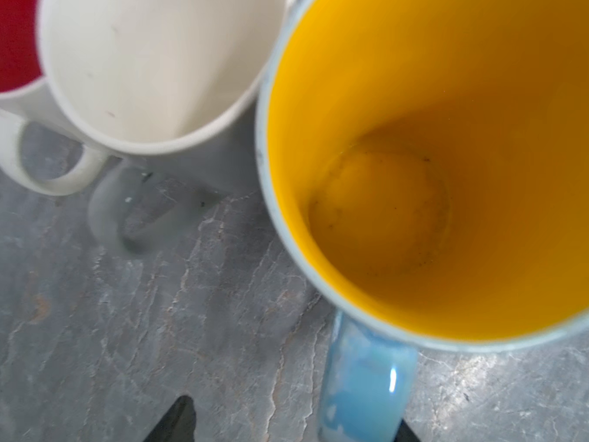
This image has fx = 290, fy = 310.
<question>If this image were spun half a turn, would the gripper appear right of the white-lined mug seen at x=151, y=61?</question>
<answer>no</answer>
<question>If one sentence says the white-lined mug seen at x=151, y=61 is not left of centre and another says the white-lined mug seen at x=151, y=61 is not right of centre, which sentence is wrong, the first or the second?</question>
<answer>the first</answer>
